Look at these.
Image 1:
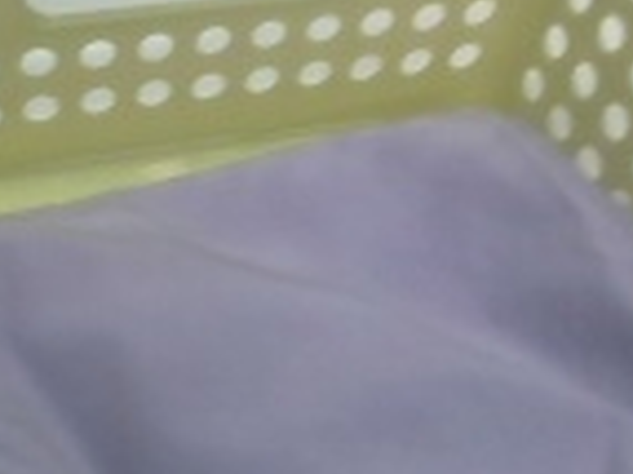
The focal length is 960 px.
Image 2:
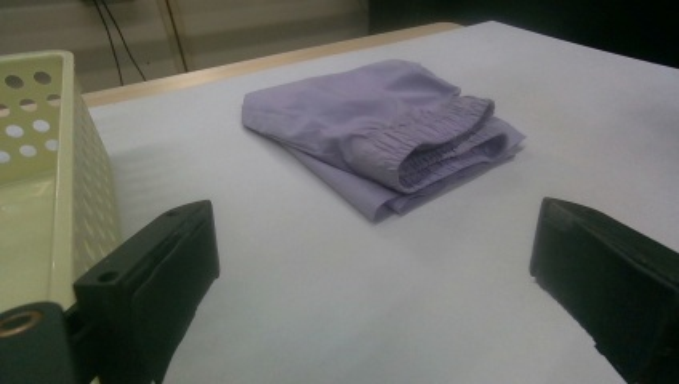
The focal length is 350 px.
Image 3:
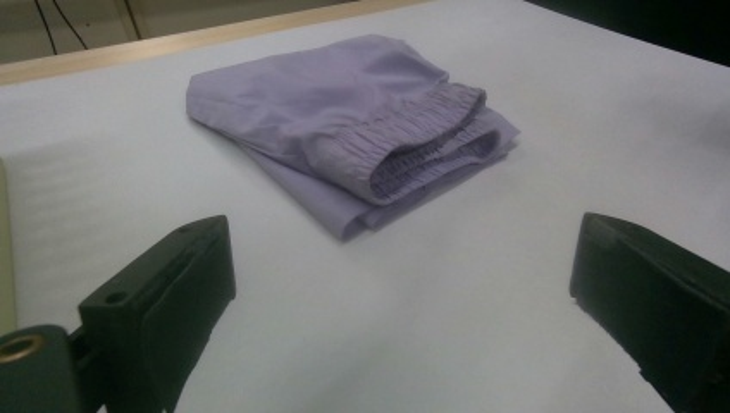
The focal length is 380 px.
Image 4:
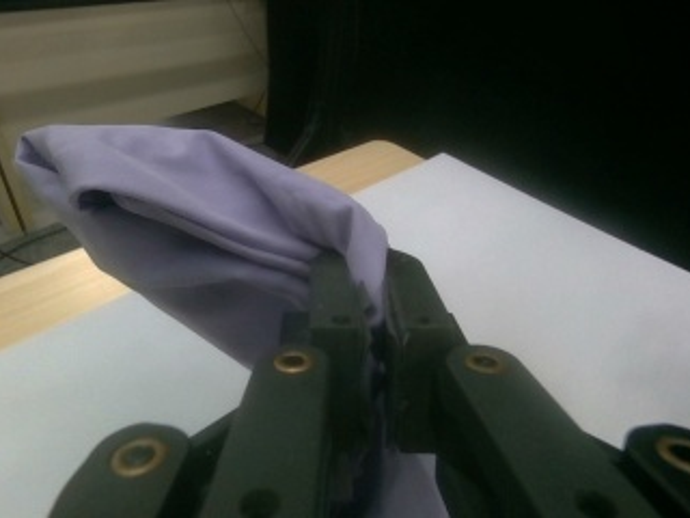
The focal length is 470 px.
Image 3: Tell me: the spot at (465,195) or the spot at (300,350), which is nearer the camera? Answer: spot at (300,350)
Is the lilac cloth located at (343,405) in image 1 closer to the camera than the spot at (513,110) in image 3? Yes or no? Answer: yes
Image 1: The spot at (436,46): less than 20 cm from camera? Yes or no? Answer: no
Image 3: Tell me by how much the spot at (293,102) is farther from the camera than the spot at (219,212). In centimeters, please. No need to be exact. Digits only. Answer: 5
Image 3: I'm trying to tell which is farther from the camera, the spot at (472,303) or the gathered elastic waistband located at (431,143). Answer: gathered elastic waistband located at (431,143)
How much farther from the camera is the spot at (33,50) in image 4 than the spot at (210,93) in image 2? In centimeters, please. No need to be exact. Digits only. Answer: 76
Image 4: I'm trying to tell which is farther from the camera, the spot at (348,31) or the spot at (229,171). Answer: spot at (348,31)
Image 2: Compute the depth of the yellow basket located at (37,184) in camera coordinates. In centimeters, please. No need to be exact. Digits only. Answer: 25
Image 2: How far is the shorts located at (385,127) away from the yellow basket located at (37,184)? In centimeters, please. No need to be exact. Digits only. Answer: 26
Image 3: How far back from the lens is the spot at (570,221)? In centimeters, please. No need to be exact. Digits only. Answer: 23
